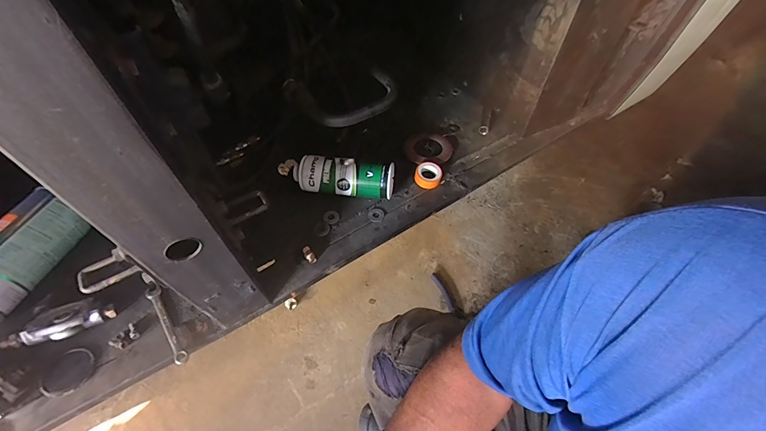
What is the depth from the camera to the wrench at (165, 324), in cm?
48.3
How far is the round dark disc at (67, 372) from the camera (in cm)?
43.9
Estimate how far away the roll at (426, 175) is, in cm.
63.2
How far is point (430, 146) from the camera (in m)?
0.673
